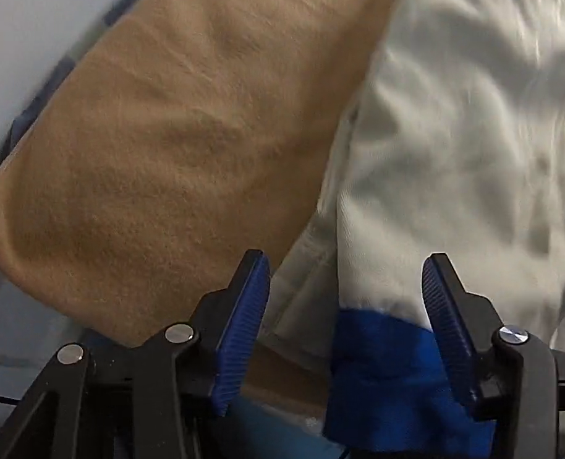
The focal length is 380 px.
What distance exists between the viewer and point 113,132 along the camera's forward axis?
0.150 m

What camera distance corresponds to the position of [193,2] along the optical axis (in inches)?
6.46

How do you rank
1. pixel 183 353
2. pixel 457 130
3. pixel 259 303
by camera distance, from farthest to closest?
1. pixel 457 130
2. pixel 259 303
3. pixel 183 353

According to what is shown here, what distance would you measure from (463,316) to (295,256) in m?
0.074

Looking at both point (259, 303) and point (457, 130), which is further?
point (457, 130)

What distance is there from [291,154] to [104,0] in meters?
0.140

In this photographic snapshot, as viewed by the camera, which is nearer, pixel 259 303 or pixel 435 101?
pixel 259 303

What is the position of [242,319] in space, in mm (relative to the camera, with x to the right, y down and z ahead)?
(-11, 23, 95)

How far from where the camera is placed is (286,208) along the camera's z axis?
0.537ft

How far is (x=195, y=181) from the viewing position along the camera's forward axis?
0.157 meters

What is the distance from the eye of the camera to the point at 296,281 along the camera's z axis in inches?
5.77

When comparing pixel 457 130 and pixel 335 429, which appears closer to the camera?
pixel 335 429

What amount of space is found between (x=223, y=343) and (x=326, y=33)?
0.165 metres

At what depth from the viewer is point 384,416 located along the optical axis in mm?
109

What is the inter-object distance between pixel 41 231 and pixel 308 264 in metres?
0.117

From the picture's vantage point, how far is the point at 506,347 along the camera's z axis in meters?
0.068

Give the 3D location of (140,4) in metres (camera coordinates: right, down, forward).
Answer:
(-0.078, -0.109, 0.159)

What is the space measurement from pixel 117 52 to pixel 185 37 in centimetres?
3.4

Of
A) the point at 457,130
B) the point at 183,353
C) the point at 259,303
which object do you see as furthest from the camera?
the point at 457,130

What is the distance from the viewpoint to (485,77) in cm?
16.5

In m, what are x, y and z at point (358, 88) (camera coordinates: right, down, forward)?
(0.037, -0.071, 0.178)

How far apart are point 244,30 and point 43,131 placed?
0.360 ft

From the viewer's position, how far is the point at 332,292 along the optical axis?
0.143m
